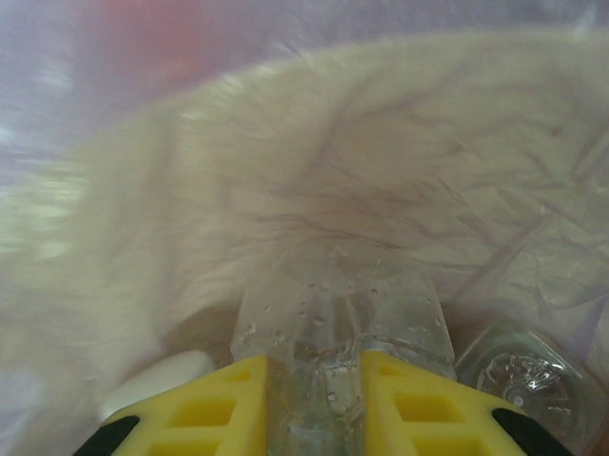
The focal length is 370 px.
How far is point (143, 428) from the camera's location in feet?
0.20

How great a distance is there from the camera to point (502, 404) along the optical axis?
6.5cm

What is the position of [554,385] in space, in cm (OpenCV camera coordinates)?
(9.9, 6.3, 14.7)

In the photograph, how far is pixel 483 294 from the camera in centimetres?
15.2

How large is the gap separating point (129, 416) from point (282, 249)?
0.278 ft

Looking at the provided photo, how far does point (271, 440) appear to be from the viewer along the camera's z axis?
8.6cm

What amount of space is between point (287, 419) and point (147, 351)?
7.4cm

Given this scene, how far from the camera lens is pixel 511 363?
0.492 feet

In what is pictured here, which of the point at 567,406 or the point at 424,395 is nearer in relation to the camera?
the point at 424,395

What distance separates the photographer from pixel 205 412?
0.237 ft

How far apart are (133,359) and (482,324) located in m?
0.14

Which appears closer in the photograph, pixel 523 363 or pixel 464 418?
pixel 464 418

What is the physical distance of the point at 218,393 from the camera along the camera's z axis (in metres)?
0.07

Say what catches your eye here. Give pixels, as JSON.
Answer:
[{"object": "clear label-less plastic bottle", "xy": [333, 313]}]

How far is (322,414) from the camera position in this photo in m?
0.09

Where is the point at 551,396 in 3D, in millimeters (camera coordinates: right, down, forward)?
(98, 68, 147)

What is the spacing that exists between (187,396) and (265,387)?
1.5cm

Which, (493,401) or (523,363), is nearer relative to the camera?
(493,401)
